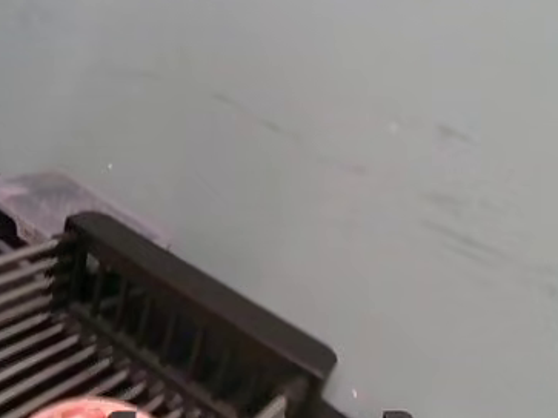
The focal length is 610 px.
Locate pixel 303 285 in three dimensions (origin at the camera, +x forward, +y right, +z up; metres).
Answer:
(0.464, 0.018, -0.059)

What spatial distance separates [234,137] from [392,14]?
0.149 meters

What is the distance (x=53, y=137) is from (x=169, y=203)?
159mm

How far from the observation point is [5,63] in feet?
1.995

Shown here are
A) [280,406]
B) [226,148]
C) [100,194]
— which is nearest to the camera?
[280,406]

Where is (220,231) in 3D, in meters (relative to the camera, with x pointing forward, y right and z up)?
(0.499, -0.049, -0.019)

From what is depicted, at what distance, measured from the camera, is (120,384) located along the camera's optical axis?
0.394m

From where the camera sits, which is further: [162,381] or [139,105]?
[139,105]

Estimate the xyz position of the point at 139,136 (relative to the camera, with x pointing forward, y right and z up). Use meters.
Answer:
(0.528, -0.123, 0.064)

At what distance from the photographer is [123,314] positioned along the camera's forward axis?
1.359ft

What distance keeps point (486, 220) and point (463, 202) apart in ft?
0.059

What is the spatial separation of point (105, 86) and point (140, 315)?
221mm

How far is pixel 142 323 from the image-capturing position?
0.404m

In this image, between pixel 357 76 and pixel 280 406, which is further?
pixel 357 76

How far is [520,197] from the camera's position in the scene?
370 mm

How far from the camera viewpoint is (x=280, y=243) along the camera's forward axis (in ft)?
1.537

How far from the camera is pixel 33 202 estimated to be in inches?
19.81

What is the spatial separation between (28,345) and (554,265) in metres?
0.340

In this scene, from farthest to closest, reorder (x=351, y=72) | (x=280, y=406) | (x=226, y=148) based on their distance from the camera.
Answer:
(x=226, y=148)
(x=351, y=72)
(x=280, y=406)

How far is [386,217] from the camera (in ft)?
1.370

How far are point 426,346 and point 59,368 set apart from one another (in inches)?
9.79

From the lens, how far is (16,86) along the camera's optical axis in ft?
1.989

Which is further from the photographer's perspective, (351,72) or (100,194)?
(100,194)
